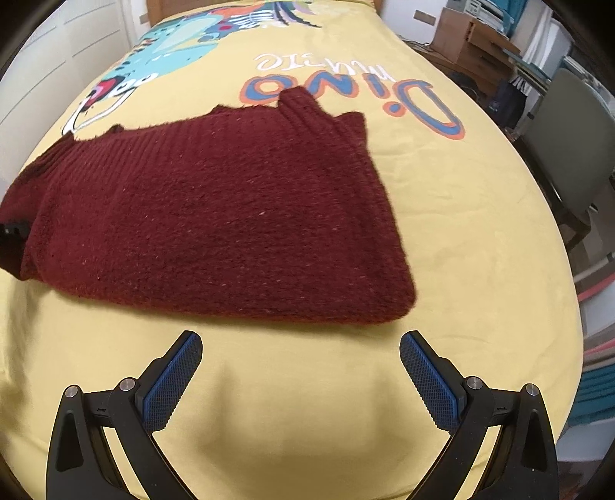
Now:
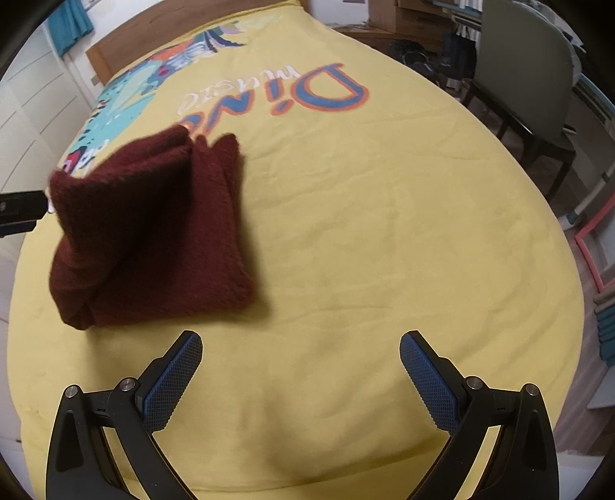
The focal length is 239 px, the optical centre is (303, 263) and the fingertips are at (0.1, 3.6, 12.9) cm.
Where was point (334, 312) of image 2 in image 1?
[451, 339]
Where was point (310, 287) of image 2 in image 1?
[437, 312]
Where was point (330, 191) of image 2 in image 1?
[452, 219]
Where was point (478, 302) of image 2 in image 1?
[534, 347]
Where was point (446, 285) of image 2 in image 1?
[520, 329]
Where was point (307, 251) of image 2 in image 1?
[435, 274]
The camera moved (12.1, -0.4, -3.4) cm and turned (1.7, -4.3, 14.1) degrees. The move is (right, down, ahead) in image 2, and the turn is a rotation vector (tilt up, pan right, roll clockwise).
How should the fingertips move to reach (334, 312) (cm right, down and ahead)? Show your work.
Same point in image 1: (451, 339)
Lens distortion: too large to triangulate
Depth by eye ≈ 18.1 cm
Right of the camera = (x − centre x) × depth / focal length = (334 − 303) × 18.1 / 239 = 2.3 cm
Down from the camera = (y − centre y) × depth / focal length = (312 − 263) × 18.1 / 239 = 3.7 cm
Offset = (right, down, depth) − fingertips = (2.3, 3.7, 18.1) − (0.1, 3.6, 12.9) = (2.2, 0.1, 5.2) cm
Between the fingers? no
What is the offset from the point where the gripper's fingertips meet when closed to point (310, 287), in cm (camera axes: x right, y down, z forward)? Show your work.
Same point in image 1: (437, 312)
Lens distortion: too large to triangulate
Depth by eye ≈ 19.2 cm
Right of the camera = (x − centre x) × depth / focal length = (310 − 303) × 19.2 / 239 = 0.6 cm
Down from the camera = (y − centre y) × depth / focal length = (287 − 263) × 19.2 / 239 = 1.9 cm
Offset = (right, down, depth) − fingertips = (0.6, 1.9, 19.2) − (0.1, 3.6, 12.9) = (0.5, -1.7, 6.3) cm
Between the fingers? no
